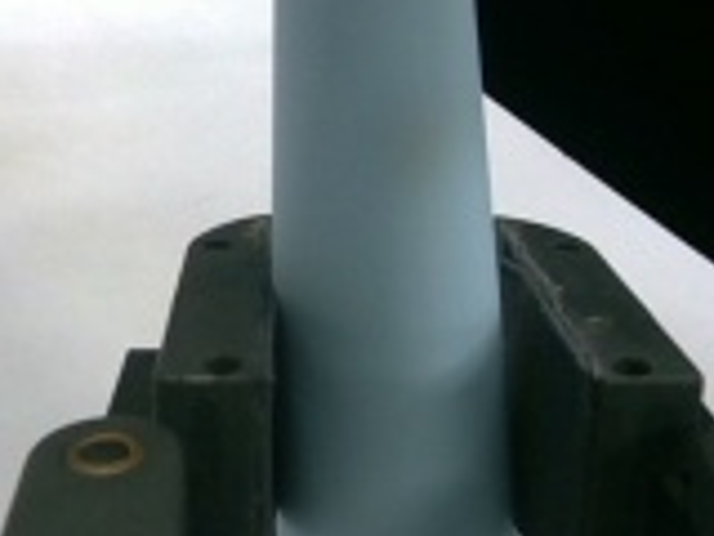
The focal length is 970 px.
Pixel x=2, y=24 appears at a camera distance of 12.6 inches.
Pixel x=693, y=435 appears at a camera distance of 3.0 inches.
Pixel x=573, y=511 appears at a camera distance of 3.2 inches.
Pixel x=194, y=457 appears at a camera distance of 3.0 inches.
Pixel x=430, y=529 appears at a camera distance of 3.5 inches.
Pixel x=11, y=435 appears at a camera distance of 7.6 inches.
